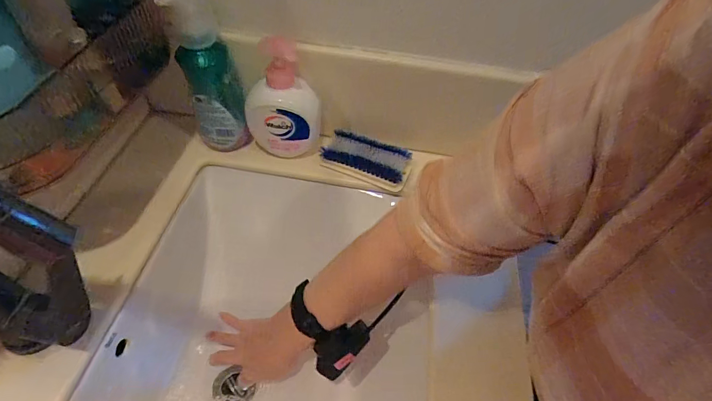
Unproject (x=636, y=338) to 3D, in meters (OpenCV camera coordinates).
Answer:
(0.162, 0.080, 0.214)

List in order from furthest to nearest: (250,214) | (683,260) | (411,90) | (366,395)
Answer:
(250,214)
(411,90)
(366,395)
(683,260)

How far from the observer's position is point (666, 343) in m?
0.201

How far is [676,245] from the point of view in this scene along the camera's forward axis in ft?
0.645

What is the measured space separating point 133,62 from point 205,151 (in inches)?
6.19

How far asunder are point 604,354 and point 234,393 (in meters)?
0.486

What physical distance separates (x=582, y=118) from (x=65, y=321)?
46.2 cm

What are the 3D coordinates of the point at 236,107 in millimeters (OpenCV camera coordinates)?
(-168, -131, 522)

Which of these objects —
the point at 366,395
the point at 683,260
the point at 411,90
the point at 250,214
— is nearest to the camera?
the point at 683,260

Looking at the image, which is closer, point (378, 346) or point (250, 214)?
point (378, 346)

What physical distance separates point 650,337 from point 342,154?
16.45 inches

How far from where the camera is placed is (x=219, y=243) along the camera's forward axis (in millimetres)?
617

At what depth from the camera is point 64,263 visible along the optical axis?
0.346 m

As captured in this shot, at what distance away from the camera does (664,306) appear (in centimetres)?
20.2

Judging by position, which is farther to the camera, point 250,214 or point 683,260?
point 250,214

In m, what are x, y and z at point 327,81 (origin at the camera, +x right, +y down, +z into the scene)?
(-0.041, -0.169, 0.526)

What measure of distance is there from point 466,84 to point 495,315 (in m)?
0.306

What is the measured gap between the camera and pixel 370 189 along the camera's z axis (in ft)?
1.860

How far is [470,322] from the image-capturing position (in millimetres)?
428

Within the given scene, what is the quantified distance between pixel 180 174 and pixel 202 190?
5.0cm

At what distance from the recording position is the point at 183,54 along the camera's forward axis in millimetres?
452

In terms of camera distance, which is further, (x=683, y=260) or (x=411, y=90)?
(x=411, y=90)

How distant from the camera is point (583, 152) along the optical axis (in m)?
0.214
